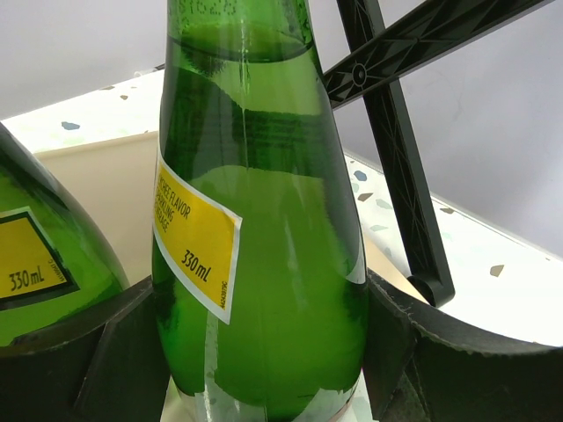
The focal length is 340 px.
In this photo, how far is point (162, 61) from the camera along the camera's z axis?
480 millimetres

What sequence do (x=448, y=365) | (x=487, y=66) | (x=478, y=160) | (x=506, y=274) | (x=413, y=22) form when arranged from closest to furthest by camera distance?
1. (x=448, y=365)
2. (x=413, y=22)
3. (x=506, y=274)
4. (x=487, y=66)
5. (x=478, y=160)

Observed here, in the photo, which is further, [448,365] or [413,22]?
[413,22]

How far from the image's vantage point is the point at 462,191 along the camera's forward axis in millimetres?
351

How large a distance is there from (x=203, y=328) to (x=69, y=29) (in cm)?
43.6

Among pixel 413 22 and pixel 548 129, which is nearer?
pixel 413 22

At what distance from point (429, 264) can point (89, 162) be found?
0.861 feet

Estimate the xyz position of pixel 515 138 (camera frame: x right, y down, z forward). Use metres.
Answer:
(0.202, -0.067, 0.301)

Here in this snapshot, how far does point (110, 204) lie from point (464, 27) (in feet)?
0.775

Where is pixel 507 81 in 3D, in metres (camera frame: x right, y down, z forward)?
(0.185, -0.112, 0.286)

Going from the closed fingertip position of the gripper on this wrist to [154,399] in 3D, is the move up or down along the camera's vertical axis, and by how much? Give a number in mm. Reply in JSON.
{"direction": "down", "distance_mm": 36}

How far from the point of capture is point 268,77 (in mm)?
78

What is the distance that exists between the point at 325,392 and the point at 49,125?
0.378m

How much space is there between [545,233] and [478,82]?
0.155 metres

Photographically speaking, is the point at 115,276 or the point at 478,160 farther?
the point at 478,160

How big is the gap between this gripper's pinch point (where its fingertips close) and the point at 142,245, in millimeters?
108

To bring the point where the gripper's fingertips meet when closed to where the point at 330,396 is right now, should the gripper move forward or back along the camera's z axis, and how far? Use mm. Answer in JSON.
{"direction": "back", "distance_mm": 53}

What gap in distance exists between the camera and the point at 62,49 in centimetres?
38.0

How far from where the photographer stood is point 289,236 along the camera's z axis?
0.082 meters

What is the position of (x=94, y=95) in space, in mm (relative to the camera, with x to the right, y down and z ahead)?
(-223, -137, 392)

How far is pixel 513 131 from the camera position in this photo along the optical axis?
30.0 cm

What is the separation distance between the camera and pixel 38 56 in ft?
1.198

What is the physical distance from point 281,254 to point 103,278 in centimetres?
5.3

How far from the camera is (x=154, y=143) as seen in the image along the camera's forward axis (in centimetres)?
29.1

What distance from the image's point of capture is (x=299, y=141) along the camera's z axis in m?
0.081

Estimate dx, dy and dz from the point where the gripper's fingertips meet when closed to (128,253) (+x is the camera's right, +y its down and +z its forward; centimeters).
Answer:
(-9.0, 0.0, 6.3)

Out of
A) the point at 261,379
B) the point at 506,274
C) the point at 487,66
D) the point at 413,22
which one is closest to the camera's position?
the point at 261,379
